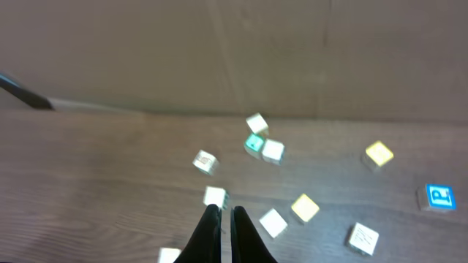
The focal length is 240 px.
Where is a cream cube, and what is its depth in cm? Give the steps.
Position in the image: (273, 223)
Edge pixels: (265, 214), (281, 232)
Apparent size = √((281 - 265)² + (232 - 214)²) = 24 px
Real size ≈ 3.4 cm
Distance = focal length · real size / apparent size = 240 · 3.4 / 24 = 34.0 cm
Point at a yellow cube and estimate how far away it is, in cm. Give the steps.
Position in the image: (304, 207)
Edge pixels: (297, 215), (312, 201)
Apparent size = √((312 - 297)² + (215 - 201)²) = 21 px
Real size ≈ 3.1 cm
Distance = focal length · real size / apparent size = 240 · 3.1 / 21 = 35.4 cm
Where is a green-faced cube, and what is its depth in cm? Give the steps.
Position in the image: (254, 143)
Edge pixels: (251, 153), (259, 135)
Apparent size = √((259 - 251)² + (153 - 135)²) = 20 px
Real size ≈ 3.5 cm
Distance = focal length · real size / apparent size = 240 · 3.5 / 20 = 42.0 cm
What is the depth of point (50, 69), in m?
0.500
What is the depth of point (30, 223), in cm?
48.8
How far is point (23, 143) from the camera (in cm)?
61.6
